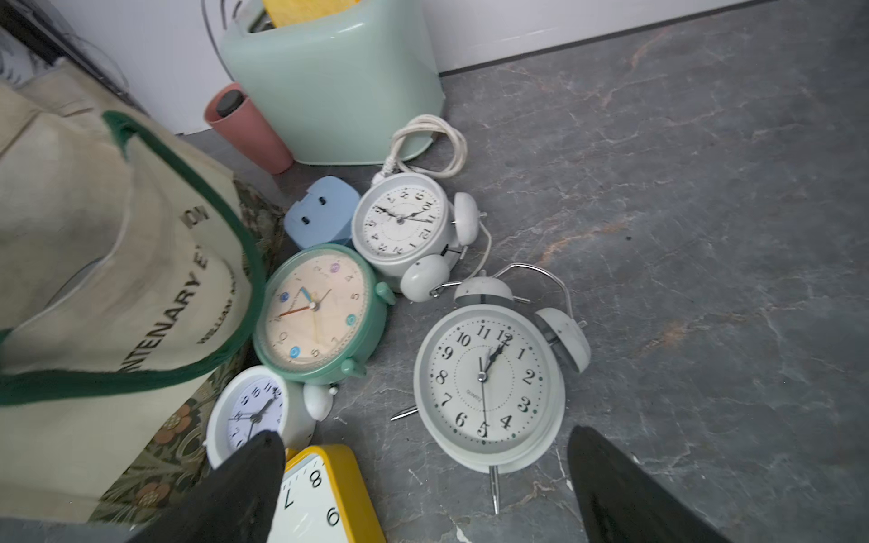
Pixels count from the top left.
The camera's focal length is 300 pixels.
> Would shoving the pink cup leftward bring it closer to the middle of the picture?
no
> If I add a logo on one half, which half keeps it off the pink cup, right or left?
right
